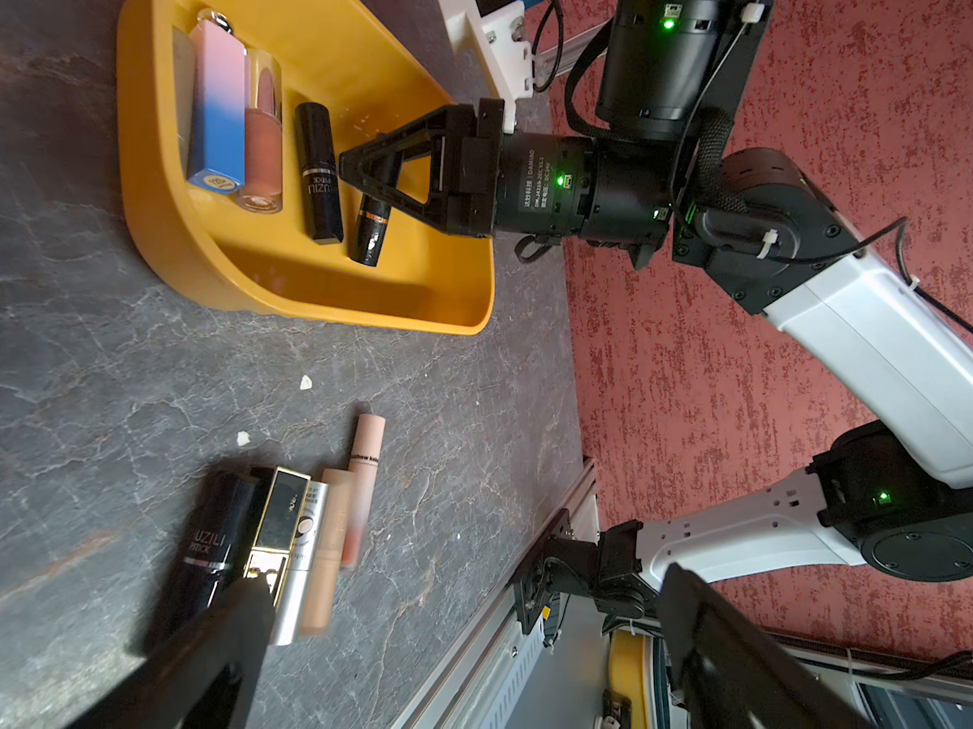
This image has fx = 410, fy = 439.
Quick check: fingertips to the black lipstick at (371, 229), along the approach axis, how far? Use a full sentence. Looking down the gripper's axis, the fingertips are behind the black lipstick at (371, 229) by 23 centimeters.
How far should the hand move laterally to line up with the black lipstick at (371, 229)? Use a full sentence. For the fingers to line up with the black lipstick at (371, 229), the hand should shift 6 centimeters left.
